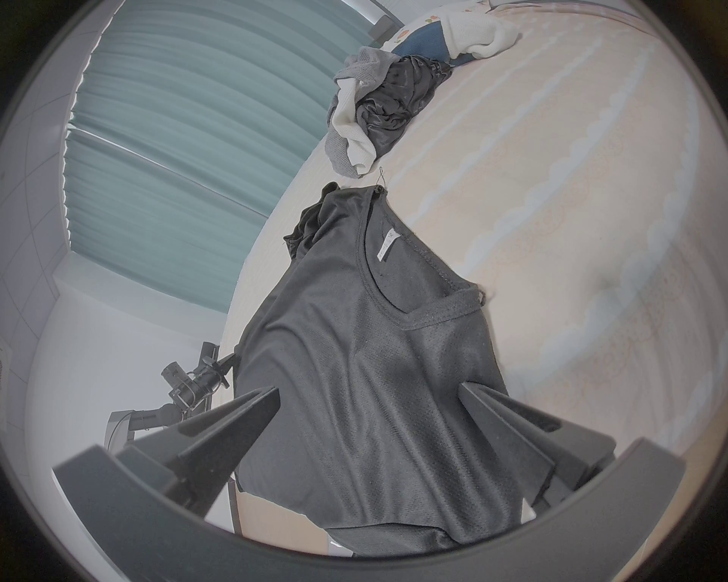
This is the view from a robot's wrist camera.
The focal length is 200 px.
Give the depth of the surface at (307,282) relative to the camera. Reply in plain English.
The range from the camera to the surface at (307,282) is 282 mm.
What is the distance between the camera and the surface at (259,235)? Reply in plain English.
The depth at the surface at (259,235) is 1239 mm.
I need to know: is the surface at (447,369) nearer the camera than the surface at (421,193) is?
yes
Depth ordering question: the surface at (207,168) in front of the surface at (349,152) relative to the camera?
no
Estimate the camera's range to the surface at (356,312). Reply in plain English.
The surface at (356,312) has a depth from the camera of 187 mm.
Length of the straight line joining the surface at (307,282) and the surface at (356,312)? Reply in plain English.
The direct distance between the surface at (307,282) and the surface at (356,312) works out to 125 mm.
